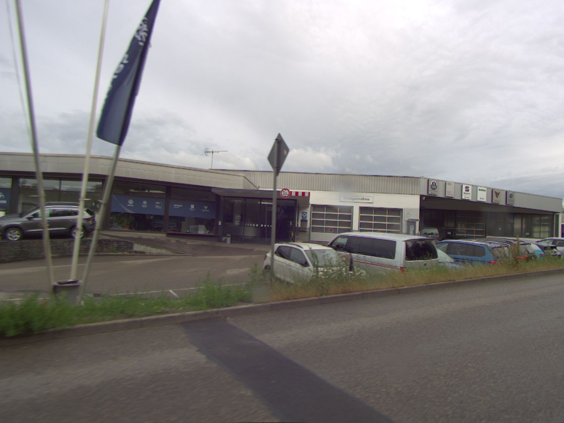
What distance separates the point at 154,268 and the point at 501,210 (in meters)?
37.3

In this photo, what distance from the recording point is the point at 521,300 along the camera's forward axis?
6577 mm

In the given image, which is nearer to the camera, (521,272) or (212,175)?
(521,272)

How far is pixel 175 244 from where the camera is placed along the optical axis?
1948cm

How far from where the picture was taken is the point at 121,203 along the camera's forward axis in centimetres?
2102

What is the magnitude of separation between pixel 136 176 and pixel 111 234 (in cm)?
367

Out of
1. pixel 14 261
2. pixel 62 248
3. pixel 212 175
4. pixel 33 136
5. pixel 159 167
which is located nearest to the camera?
pixel 33 136

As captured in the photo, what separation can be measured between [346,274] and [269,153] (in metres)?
2.93

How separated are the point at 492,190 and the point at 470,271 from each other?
28.3 meters

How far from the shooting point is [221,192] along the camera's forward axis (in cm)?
2320

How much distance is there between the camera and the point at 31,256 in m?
15.8

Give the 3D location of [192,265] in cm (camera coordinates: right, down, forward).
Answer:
(-390, 226, 1491)

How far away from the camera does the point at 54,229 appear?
16.8m

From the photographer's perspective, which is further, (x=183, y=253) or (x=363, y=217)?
(x=363, y=217)

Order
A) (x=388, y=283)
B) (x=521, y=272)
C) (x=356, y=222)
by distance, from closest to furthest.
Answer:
(x=388, y=283)
(x=521, y=272)
(x=356, y=222)

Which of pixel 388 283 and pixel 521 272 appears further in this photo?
pixel 521 272

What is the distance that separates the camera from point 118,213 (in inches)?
836

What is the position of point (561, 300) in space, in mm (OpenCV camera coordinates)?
(5149, 1579, 6567)

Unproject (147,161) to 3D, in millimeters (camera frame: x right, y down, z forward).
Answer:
(-7911, -2788, 20124)

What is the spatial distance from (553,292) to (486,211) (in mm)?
34984

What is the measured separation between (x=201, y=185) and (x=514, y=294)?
19429 mm

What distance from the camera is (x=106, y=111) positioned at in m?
5.68

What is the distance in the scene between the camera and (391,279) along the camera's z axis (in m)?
7.53
